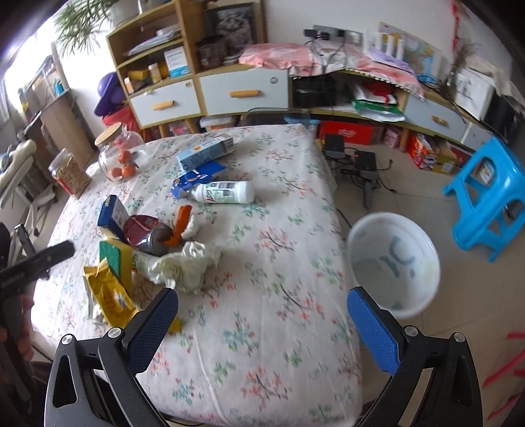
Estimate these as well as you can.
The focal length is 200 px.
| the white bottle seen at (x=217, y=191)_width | 3.6 centimetres. |
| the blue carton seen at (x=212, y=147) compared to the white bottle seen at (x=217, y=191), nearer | The white bottle. |
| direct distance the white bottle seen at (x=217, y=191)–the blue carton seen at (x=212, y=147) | 11.9 centimetres. |
